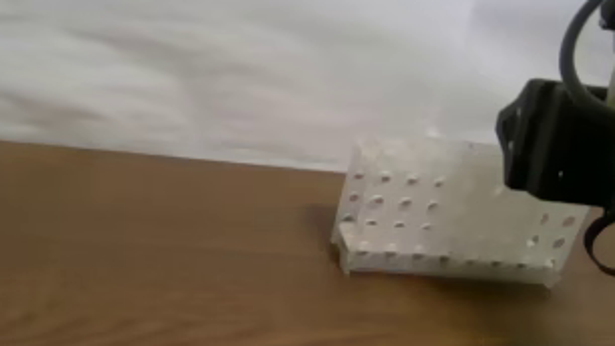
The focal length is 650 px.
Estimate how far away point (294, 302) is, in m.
0.458
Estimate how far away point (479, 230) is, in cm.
49.7
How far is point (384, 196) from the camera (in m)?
0.477
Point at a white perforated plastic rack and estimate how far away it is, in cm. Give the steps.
Position in the image: (435, 222)
Opposite edges: (457, 276), (466, 143)
Size in the image = √((466 − 457)² + (276 − 143)²) = 133 px
True size ≈ 10.3 cm
Depth = focal length × true size ÷ size in the image = 650 × 10.3 ÷ 133 = 50.3 cm
